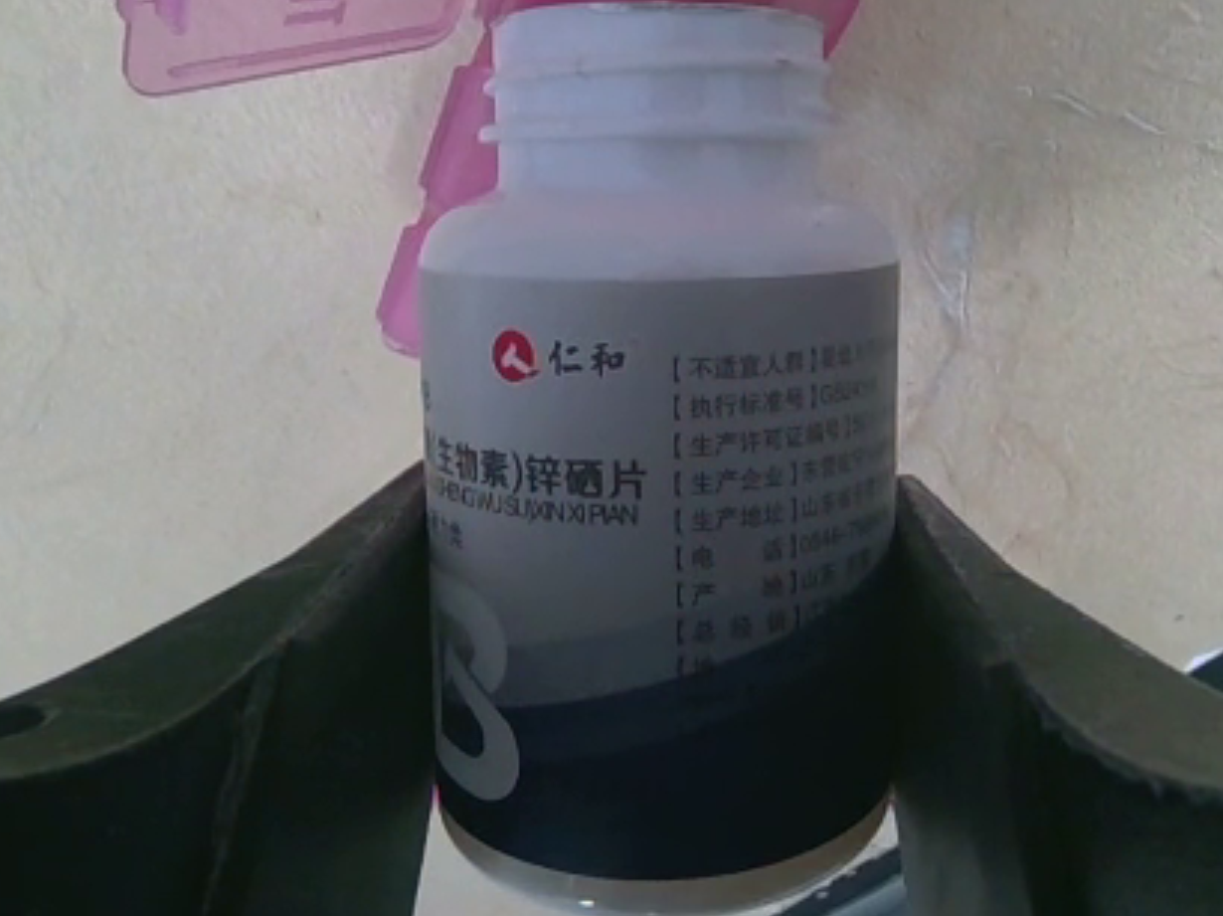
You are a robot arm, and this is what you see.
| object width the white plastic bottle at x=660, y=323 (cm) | 4.6 |
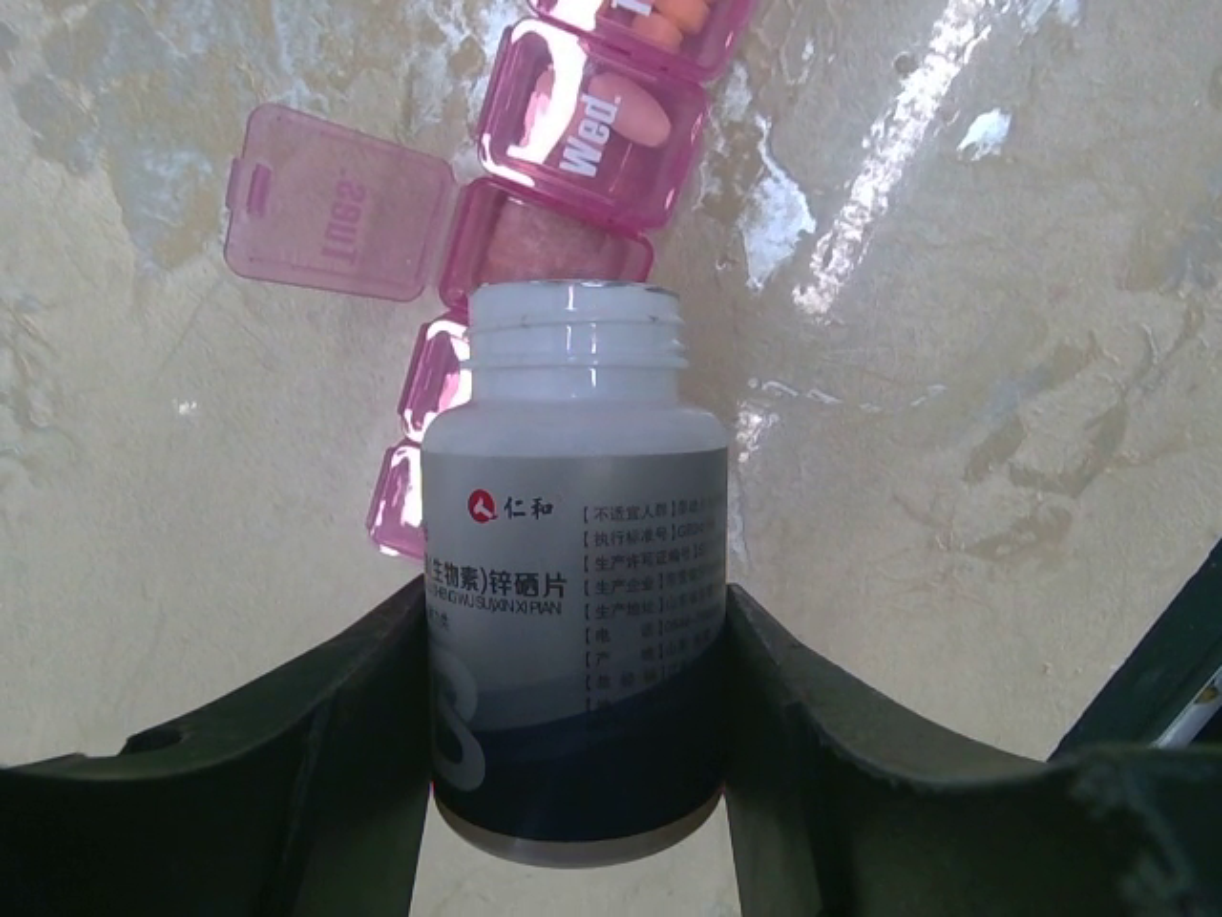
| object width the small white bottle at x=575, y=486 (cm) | 4.7 |
